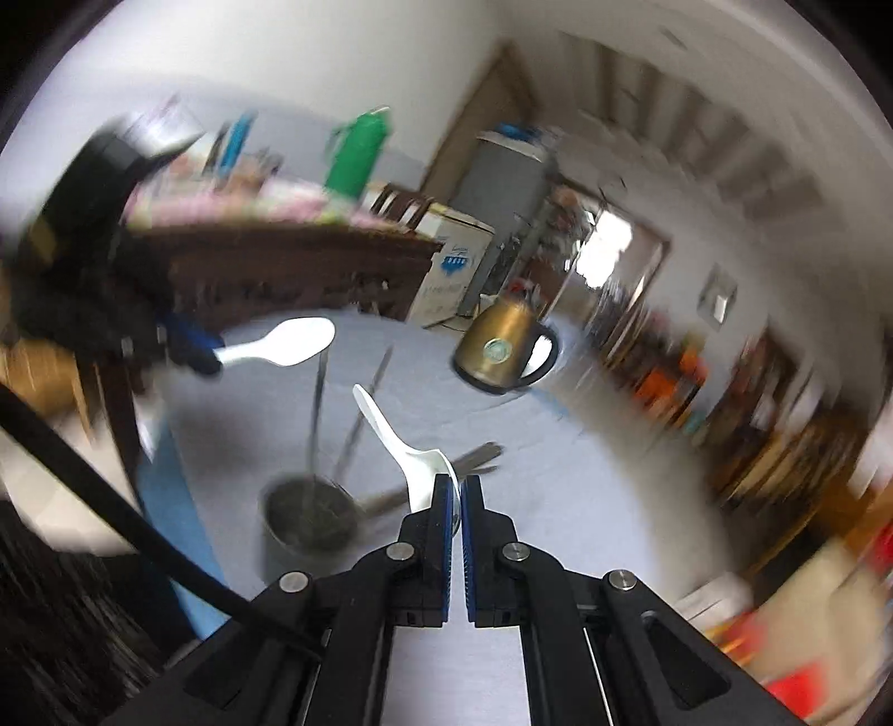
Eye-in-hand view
1. If the arm picks up the brass kettle seen at <491, 356> and sets it down on the white spoon seen at <296, 339>, is its sideways motion in the image leftward?
Yes.
2. Would shifting the white spoon seen at <296, 339> to the right, in the camera's view, reduce its clearance from the brass kettle seen at <491, 356>?
Yes.
